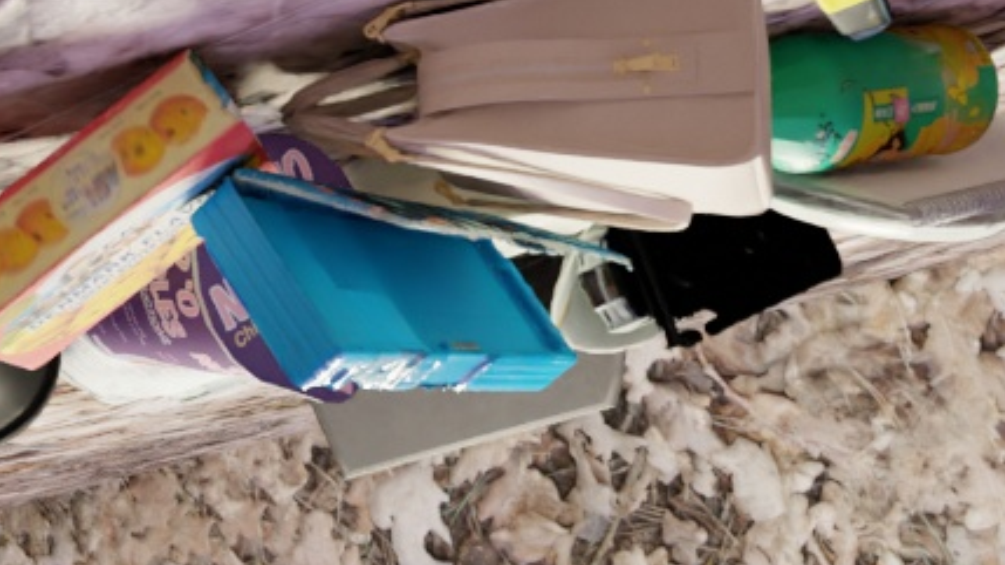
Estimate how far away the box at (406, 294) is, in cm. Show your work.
Opposite edges: (195, 233), (574, 356)
True size ≈ 17.3 cm
Size in the image = sqrt((574 - 195)^2 + (356 - 233)^2) = 398 px
Focal length ≈ 2150 px
Distance = focal length * true size / size in the image = 2150 * 17.3 / 398 = 93.5 cm
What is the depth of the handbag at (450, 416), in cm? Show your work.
Opposite edges: (326, 443), (625, 368)
True size ≈ 20.0 cm
Size in the image = sqrt((625 - 326)^2 + (443 - 368)^2) = 308 px
Distance = focal length * true size / size in the image = 2150 * 20.0 / 308 = 139.6 cm
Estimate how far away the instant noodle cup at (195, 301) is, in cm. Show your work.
Opposite edges: (81, 388), (347, 390)
True size ≈ 13.3 cm
Size in the image = sqrt((347 - 81)^2 + (390 - 388)^2) = 266 px
Distance = focal length * true size / size in the image = 2150 * 13.3 / 266 = 107.5 cm
